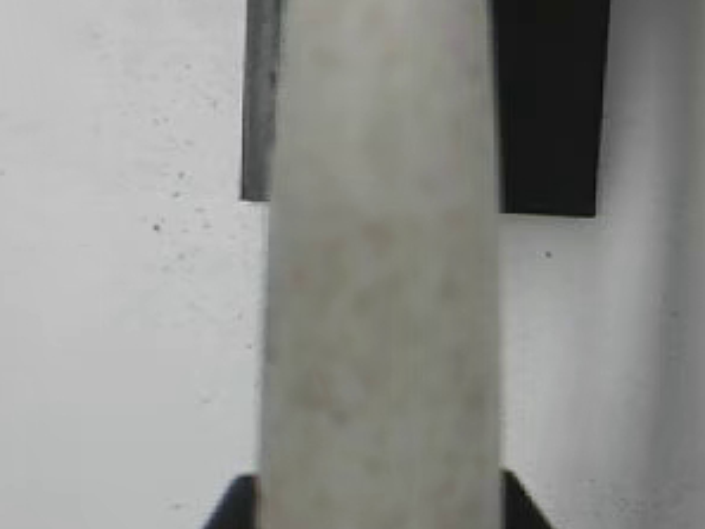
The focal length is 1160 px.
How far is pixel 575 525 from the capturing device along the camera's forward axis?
0.260m

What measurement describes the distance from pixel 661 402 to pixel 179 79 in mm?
130

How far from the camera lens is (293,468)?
0.283ft

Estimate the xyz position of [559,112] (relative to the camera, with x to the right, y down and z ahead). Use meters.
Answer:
(0.045, -0.033, 0.252)

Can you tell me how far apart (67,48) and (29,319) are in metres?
0.062

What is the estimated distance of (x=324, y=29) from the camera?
3.32 inches

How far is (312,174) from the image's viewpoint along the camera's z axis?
0.277 feet

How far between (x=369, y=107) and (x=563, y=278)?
0.592 ft

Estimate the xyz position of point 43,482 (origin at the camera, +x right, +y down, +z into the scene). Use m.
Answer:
(-0.072, 0.051, 0.275)

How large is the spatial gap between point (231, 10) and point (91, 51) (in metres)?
0.033

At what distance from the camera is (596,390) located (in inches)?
10.13

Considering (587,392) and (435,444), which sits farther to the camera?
(587,392)

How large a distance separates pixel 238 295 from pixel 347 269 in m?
0.185

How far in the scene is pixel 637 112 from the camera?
0.829 ft

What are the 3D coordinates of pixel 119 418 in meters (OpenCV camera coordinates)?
(-0.054, 0.036, 0.271)

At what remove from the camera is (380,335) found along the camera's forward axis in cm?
8.3

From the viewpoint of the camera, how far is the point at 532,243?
0.257 m

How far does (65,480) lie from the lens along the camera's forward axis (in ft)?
0.898

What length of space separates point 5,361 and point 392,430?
208 millimetres
